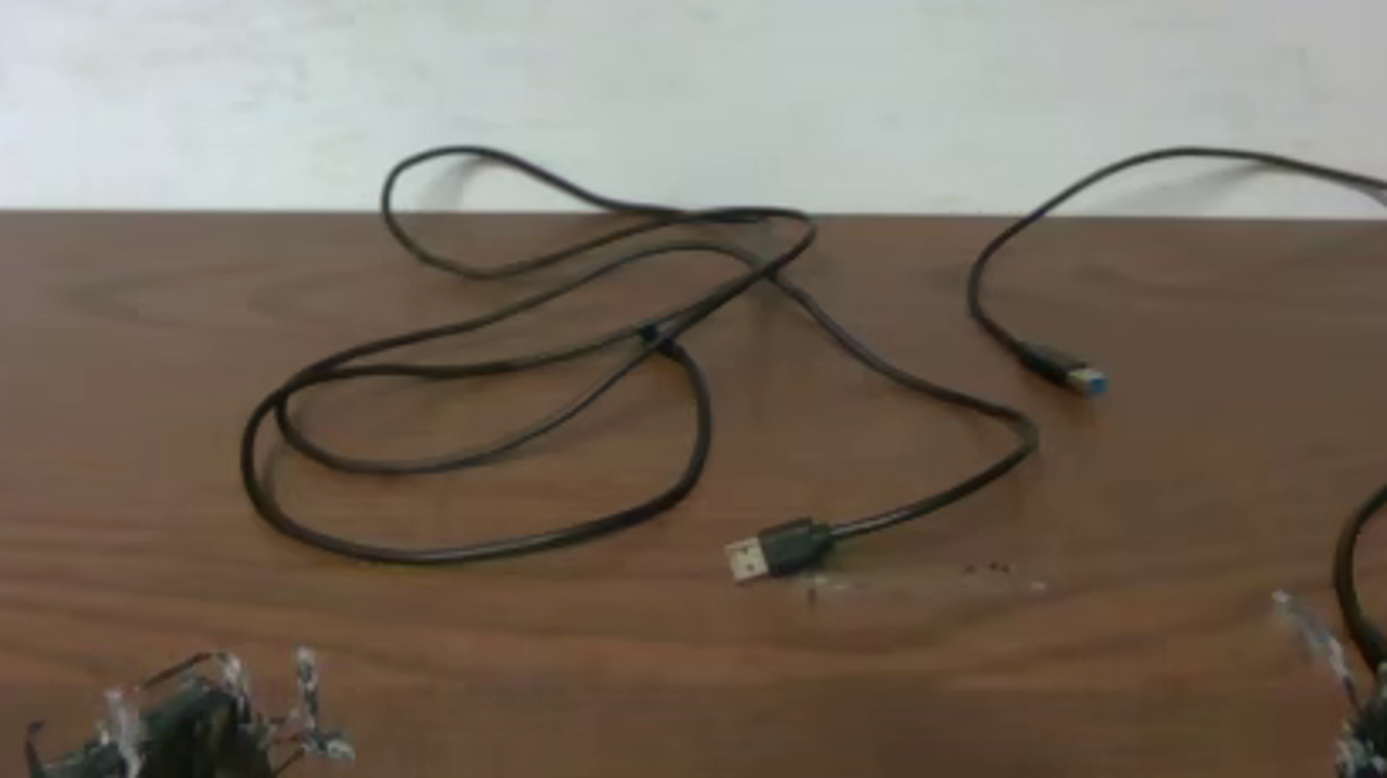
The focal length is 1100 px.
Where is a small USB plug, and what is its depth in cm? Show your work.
Location: (793, 542)
Edge pixels: (729, 563), (830, 538)
Apparent size = √((830 − 729)² + (563 − 538)²) = 104 px
Actual size ≈ 3.5 cm
Depth = focal length × actual size ÷ apparent size = 1100 × 3.5 ÷ 104 = 37.0 cm
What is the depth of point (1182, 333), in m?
0.51
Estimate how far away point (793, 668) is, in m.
0.33
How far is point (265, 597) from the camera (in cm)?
35.1
